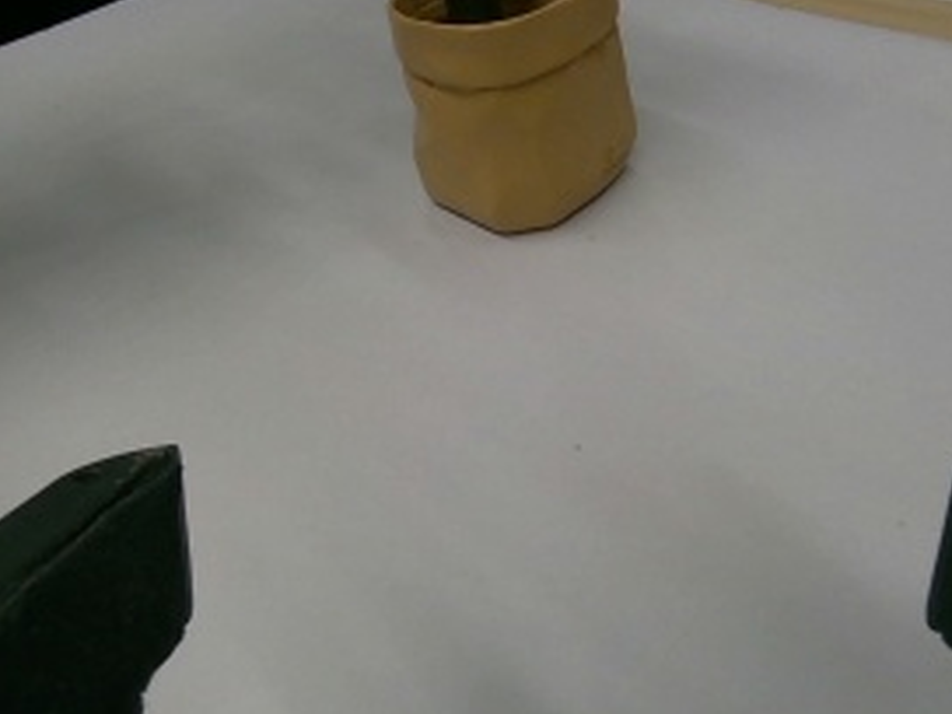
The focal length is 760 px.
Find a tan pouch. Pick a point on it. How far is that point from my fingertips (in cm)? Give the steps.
Where the fingertips would meet: at (542, 457), depth: about 11.2 cm
Tan pouch: at (512, 113), depth: about 24.7 cm
Forward = object depth - fingertip depth = 24.7 - 11.2 = 13.5 cm
Right of the fingertips: about 0.1 cm
Down from the fingertips: about -10.4 cm
Distance = sqrt(forward^2 + right^2 + down^2) = sqrt(13.5^2 + 0.1^2 + (-10.4)^2) = 17.0 cm
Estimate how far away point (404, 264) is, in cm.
28.2
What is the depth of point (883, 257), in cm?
24.8
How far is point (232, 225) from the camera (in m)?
0.32
